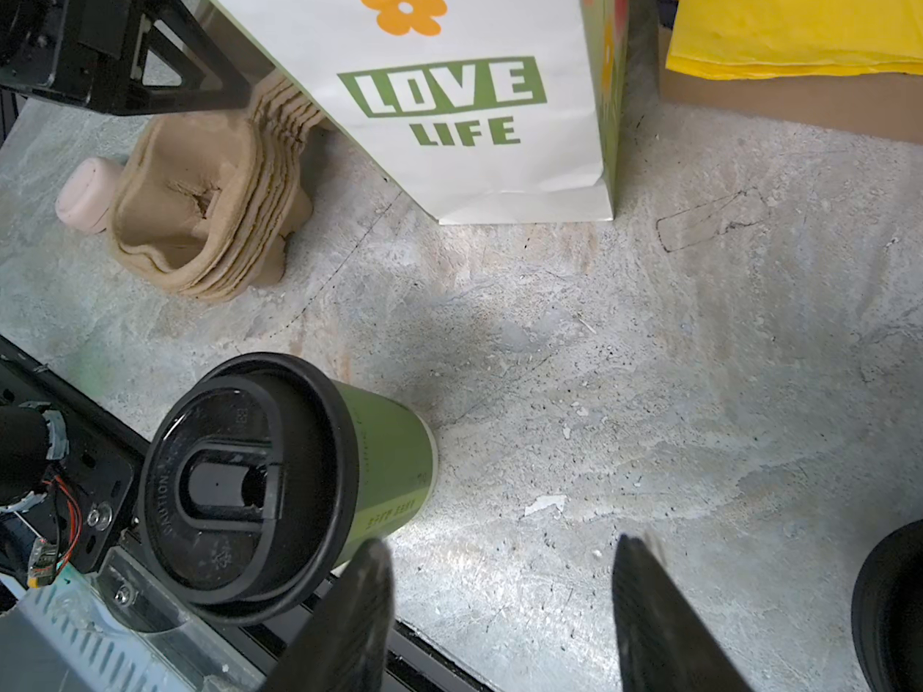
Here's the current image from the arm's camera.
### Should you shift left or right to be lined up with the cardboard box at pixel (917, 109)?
right

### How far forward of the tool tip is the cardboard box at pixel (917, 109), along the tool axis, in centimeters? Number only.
17.1

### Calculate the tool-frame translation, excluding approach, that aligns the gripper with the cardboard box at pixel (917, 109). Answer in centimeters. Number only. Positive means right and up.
19.3, 5.2

